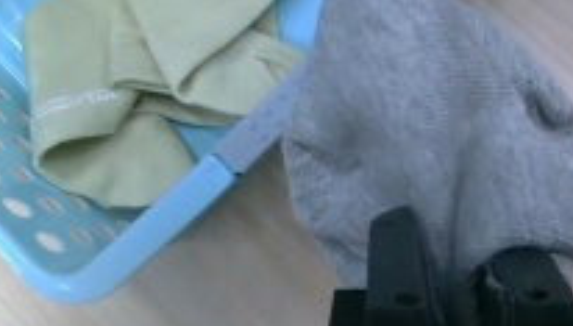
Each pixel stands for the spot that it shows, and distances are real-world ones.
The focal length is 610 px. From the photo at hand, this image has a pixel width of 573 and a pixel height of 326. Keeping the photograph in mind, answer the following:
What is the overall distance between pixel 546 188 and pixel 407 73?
2.9 cm

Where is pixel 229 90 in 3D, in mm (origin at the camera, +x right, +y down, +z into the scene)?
(-20, -27, 242)

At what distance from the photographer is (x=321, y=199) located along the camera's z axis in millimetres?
134

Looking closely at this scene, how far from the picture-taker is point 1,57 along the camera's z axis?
0.285 meters

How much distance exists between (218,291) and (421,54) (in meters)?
0.184

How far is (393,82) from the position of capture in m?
0.101

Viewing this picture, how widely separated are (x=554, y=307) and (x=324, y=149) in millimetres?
66

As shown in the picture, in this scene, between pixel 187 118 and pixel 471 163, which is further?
pixel 187 118

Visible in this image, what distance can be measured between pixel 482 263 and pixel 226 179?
0.099 metres

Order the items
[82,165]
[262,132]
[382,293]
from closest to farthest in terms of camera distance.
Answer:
[382,293] < [262,132] < [82,165]

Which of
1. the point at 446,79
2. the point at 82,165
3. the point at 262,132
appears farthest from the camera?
the point at 82,165

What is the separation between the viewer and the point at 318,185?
13.4cm

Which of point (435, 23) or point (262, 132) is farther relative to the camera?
point (262, 132)

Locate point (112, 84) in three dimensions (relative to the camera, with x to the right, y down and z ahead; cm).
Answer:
(-6.5, -2.9, 25.1)

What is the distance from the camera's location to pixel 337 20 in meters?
0.112

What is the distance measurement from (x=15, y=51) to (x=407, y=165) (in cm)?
22.9

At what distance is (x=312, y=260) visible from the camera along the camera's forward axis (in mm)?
252

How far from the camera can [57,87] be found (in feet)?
0.815

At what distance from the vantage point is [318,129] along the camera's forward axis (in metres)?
0.126

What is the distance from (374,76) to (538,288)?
0.046m

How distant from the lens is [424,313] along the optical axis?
2.90 inches

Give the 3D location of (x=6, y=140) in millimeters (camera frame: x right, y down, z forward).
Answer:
(-97, -7, 235)
